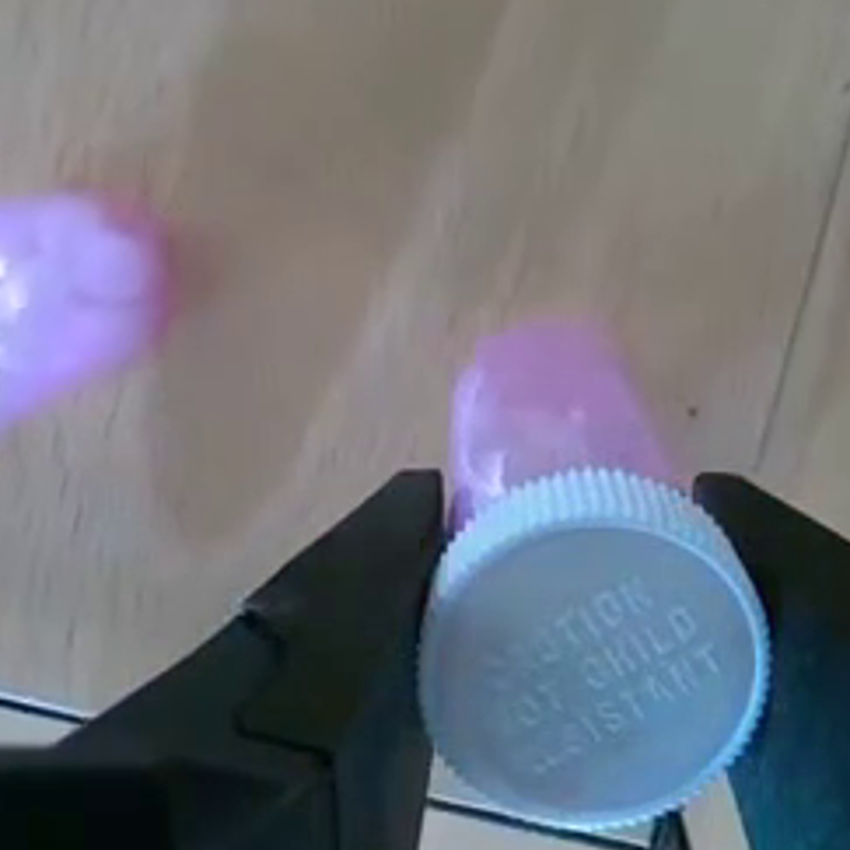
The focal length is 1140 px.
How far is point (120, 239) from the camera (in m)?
0.139
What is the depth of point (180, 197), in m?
0.144
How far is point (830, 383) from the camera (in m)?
0.292
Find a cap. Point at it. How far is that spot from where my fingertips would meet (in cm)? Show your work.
Where the fingertips would meet: at (587, 529), depth: about 11.0 cm
Cap: at (596, 641), depth: about 7.9 cm
Ahead = object depth - fingertip depth = 7.9 - 11.0 = -3.1 cm
Right of the fingertips: about -0.2 cm
Down from the fingertips: about 0.2 cm
Straight-line distance = sqrt(ahead^2 + right^2 + down^2) = sqrt((-3.1)^2 + (-0.2)^2 + 0.2^2) = 3.1 cm
